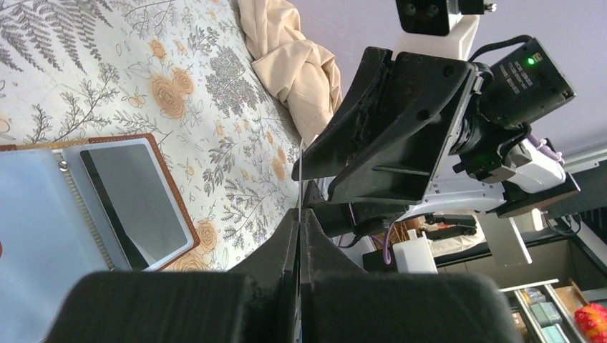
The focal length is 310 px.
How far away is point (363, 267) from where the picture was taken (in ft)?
2.399

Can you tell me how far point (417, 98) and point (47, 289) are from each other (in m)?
0.239

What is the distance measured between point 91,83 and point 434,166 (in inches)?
10.17

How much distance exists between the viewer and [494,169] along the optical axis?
31.3 cm

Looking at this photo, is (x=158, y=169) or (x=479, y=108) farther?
(x=479, y=108)

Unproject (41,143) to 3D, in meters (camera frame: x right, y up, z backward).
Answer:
(-0.156, 0.019, -0.180)

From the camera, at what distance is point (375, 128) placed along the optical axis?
245 millimetres

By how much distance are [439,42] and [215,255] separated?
257 millimetres

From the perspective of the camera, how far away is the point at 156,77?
0.975ft

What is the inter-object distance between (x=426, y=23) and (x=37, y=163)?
0.856 feet

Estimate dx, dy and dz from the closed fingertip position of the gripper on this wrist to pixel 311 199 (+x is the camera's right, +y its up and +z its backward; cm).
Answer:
(1.4, -2.4, -39.7)

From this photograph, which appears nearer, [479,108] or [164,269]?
[164,269]

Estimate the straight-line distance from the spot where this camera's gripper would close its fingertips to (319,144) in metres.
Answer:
0.077

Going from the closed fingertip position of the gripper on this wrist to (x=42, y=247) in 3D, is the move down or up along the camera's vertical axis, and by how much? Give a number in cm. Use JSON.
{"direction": "down", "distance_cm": 2.1}

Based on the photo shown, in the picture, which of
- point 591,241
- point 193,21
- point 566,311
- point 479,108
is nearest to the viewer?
point 479,108

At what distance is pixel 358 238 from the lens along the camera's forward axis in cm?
47.1

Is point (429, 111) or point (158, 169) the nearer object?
point (429, 111)

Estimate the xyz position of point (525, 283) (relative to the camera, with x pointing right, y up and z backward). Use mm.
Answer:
(2437, -1206, -3374)

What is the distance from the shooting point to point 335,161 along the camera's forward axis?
23.0 cm

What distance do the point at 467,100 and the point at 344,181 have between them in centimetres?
10.9

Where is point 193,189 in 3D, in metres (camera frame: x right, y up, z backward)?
(-0.106, -0.014, -0.291)

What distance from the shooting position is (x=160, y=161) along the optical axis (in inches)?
10.01

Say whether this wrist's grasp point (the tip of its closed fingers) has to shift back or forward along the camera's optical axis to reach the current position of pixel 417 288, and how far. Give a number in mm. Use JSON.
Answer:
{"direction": "back", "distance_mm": 117}

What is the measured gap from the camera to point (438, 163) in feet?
0.716

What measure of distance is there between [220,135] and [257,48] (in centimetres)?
24.8

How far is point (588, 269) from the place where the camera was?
3.344 metres

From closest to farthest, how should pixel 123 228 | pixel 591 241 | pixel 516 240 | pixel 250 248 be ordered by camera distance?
pixel 123 228
pixel 250 248
pixel 516 240
pixel 591 241
